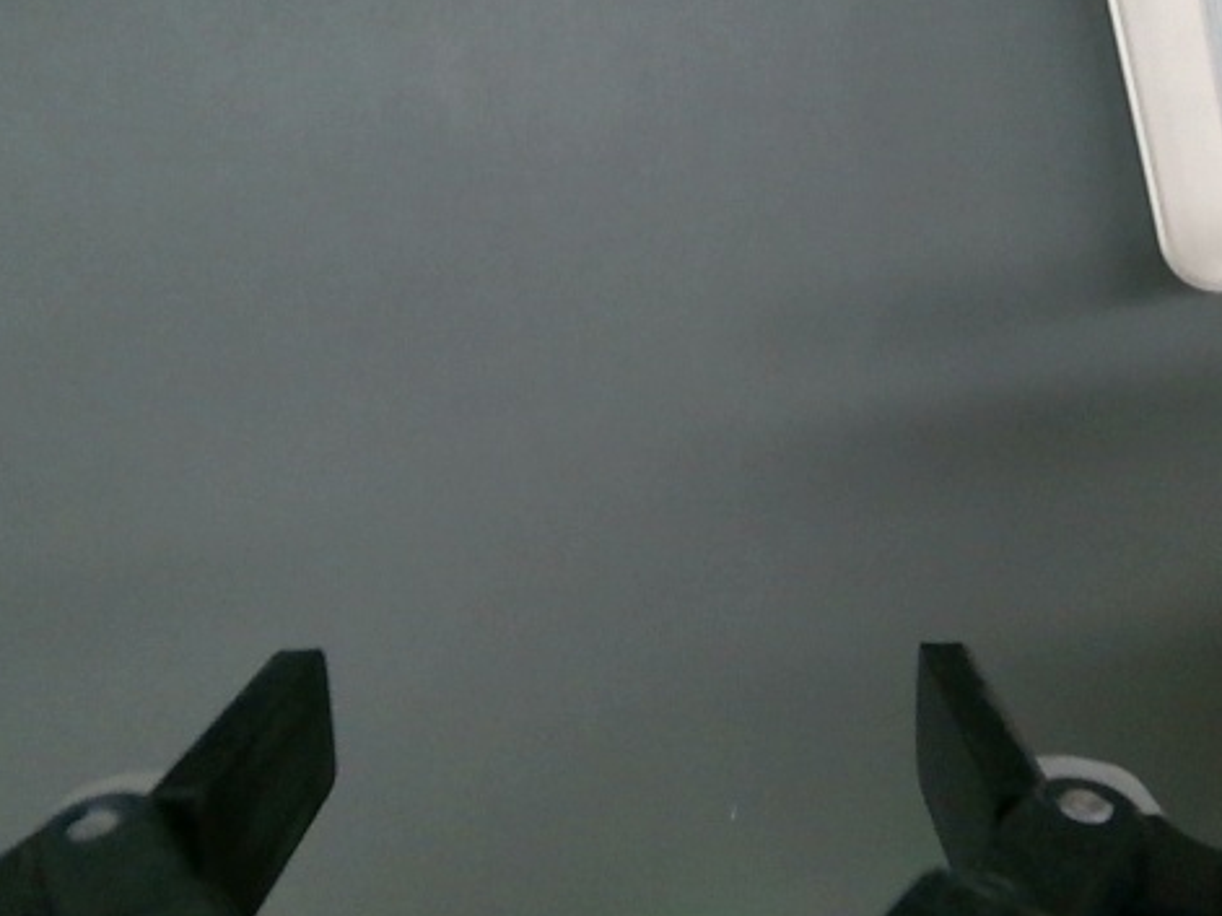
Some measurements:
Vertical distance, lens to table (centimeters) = 55.1
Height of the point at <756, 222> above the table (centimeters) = 0.0
